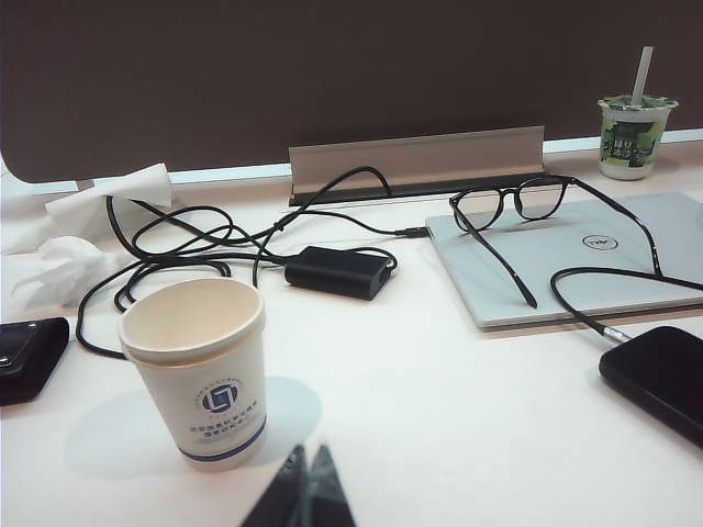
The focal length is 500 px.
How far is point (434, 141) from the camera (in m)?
0.722
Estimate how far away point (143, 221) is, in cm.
63.5
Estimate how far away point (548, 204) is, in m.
0.570
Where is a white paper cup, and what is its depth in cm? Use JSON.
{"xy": [197, 371], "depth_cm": 24.8}
